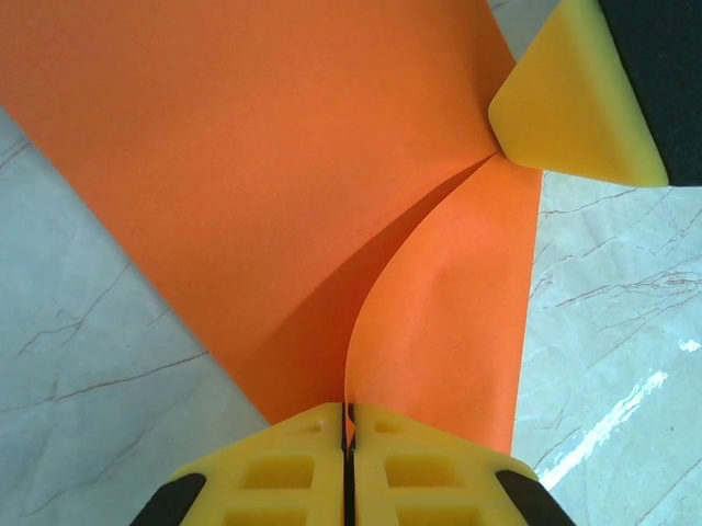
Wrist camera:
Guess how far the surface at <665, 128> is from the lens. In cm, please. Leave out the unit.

6.4

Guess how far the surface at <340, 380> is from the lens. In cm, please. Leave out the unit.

9.4

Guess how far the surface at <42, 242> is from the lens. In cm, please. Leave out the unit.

7.7

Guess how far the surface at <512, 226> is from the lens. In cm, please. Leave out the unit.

10.4

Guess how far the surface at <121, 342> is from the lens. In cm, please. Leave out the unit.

8.2

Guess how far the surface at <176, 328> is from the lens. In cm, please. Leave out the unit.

8.5

